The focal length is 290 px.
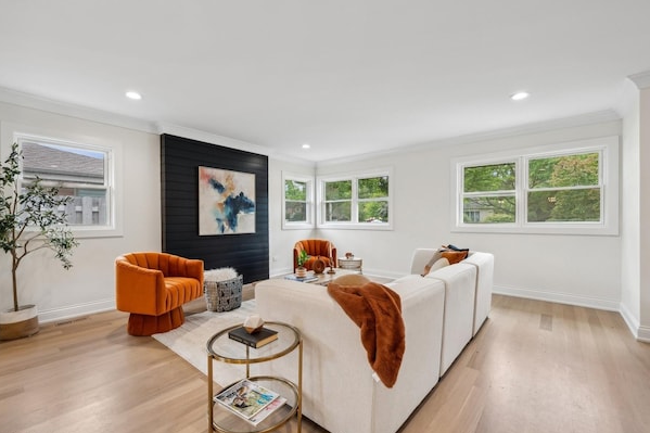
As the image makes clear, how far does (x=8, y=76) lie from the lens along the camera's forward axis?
268 cm

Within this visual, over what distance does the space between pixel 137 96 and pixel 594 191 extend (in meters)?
5.74

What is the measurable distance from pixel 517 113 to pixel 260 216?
13.8ft

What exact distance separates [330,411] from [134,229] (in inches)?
144

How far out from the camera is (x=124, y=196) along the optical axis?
3801 mm

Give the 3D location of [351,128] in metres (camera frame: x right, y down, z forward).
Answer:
(0.38, -1.31, 4.33)

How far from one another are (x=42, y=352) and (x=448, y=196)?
5.37 m

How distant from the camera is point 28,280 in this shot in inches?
122

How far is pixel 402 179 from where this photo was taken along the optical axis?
546cm

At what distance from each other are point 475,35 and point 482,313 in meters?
2.57

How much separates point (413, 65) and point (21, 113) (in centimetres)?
412

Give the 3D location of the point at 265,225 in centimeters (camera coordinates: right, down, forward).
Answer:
(-114, 17, 547)

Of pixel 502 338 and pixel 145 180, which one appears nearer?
pixel 502 338

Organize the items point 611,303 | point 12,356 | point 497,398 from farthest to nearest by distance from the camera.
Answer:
1. point 611,303
2. point 12,356
3. point 497,398

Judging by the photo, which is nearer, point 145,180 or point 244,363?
point 244,363

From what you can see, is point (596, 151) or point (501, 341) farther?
point (596, 151)

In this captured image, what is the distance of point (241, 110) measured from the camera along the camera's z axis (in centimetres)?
357

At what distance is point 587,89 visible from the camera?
3043mm

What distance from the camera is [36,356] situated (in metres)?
2.40

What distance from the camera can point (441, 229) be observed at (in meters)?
4.97

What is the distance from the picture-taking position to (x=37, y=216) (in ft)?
9.73

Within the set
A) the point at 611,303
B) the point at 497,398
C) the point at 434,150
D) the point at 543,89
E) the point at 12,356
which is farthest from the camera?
the point at 434,150

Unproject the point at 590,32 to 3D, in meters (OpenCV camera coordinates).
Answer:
(1.90, -1.32, 2.12)
